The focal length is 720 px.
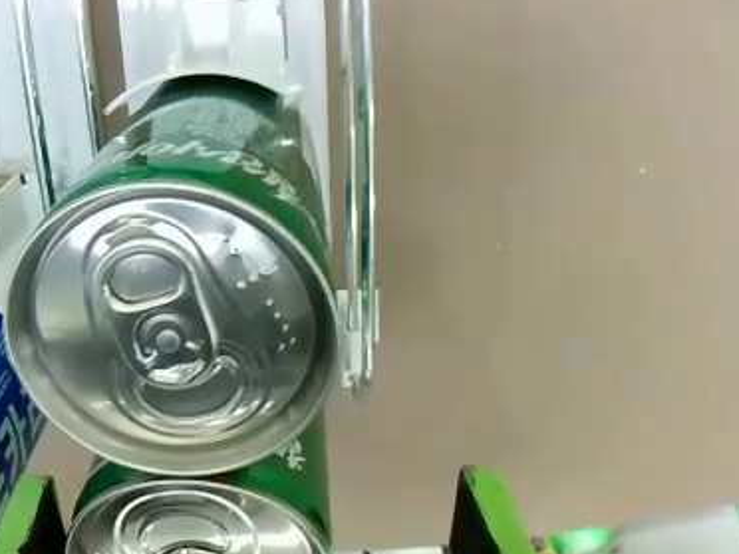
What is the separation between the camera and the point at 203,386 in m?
0.109

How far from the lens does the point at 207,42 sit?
194mm

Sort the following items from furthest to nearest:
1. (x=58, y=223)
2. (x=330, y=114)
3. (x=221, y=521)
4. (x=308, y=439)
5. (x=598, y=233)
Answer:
(x=598, y=233) > (x=330, y=114) > (x=308, y=439) > (x=221, y=521) > (x=58, y=223)

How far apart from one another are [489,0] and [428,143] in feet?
0.174

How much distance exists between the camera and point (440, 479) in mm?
310

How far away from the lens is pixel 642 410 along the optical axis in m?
0.306

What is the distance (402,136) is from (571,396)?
13.5cm

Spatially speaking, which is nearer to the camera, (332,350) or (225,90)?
(332,350)

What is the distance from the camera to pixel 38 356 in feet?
0.338

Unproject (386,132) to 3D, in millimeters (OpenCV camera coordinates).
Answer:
(6, -49, 240)

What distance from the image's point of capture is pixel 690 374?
30.0 centimetres

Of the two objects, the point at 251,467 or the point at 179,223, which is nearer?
the point at 179,223

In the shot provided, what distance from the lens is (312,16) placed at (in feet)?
0.704

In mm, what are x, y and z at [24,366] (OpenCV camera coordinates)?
(-53, 14, 103)

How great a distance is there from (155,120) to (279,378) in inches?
2.35

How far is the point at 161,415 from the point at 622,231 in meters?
0.207

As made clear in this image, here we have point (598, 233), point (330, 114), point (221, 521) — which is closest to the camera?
point (221, 521)

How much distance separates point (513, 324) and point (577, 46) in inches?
4.24

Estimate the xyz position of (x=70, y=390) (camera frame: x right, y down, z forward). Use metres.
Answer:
(-0.046, 0.018, 0.106)

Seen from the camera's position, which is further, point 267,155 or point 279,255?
point 267,155

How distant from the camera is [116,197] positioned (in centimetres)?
9.7

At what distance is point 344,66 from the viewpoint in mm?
222

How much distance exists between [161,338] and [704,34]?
225mm
